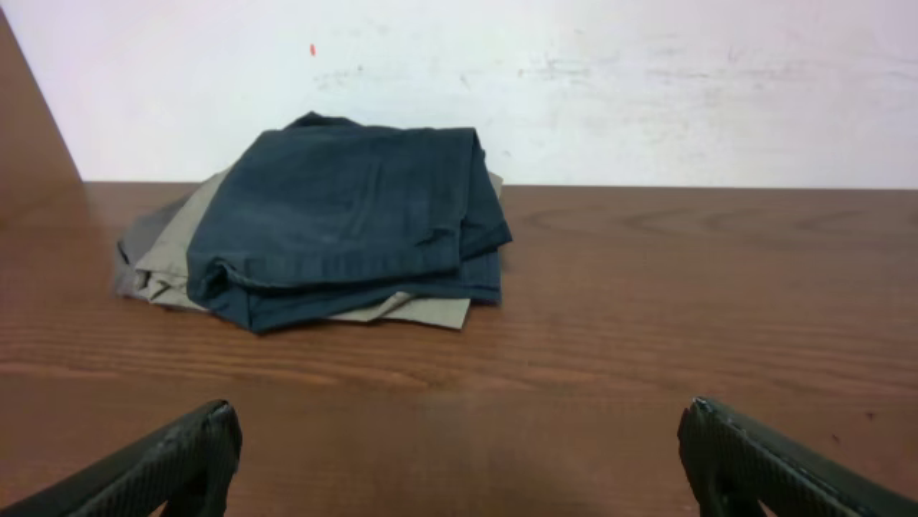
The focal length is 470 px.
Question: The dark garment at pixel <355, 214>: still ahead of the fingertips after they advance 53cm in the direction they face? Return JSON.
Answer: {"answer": false}

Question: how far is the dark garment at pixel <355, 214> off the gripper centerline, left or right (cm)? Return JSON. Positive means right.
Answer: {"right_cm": -9.1}

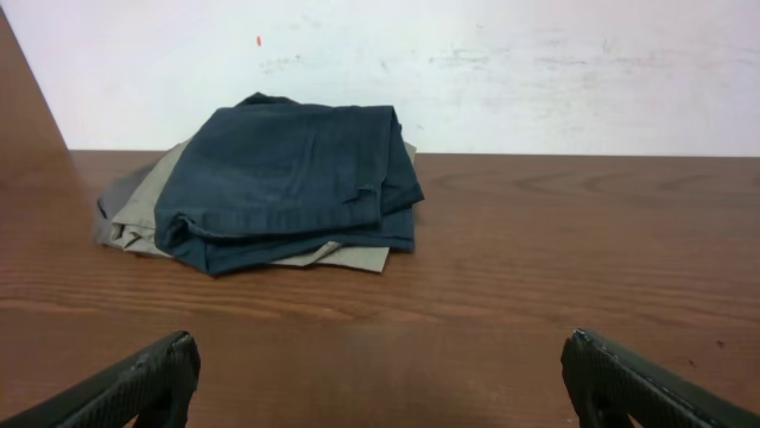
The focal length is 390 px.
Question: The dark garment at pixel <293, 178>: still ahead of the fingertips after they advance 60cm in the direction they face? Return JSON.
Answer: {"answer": false}

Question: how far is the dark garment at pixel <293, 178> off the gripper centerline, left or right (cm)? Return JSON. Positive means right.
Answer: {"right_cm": -9.0}

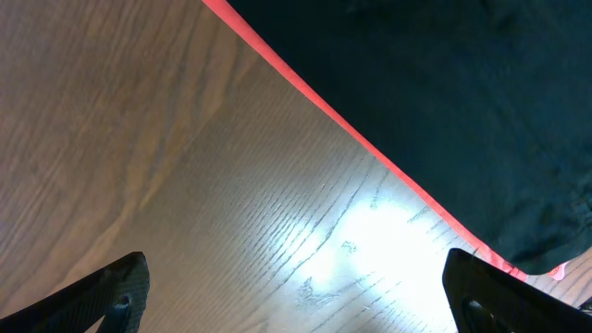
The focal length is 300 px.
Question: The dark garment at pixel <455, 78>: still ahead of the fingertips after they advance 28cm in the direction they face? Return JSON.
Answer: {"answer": false}

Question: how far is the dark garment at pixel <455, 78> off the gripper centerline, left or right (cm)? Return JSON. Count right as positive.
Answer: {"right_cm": 14.1}

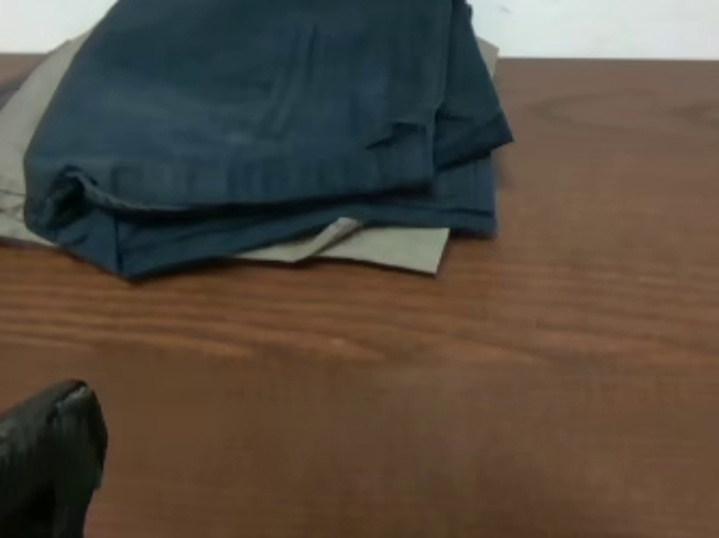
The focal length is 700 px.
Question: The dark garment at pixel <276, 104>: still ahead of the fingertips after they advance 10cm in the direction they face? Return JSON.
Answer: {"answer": true}

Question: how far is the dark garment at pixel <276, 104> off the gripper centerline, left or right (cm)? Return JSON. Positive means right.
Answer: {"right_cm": -9.0}

